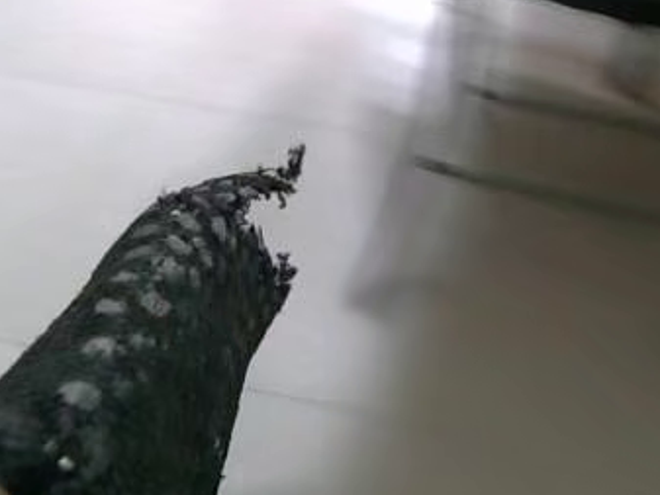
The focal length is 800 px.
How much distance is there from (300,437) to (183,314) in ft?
2.781

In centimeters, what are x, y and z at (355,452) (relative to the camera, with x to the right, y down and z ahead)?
(3.0, 22.0, 88.7)

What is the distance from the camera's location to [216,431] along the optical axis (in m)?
0.078

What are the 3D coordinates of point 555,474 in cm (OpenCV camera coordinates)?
(24.2, 24.3, 85.4)

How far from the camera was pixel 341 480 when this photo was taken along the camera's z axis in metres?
0.877

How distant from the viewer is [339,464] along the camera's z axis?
0.883 m

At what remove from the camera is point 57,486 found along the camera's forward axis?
0.070 metres

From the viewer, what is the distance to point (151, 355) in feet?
0.228

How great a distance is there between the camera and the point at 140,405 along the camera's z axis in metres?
0.067

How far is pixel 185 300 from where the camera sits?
0.076 metres

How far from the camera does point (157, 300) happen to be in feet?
0.243

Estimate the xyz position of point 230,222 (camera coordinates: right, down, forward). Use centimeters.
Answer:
(-1.1, -0.3, 9.2)

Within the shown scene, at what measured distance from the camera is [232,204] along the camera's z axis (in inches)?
3.74
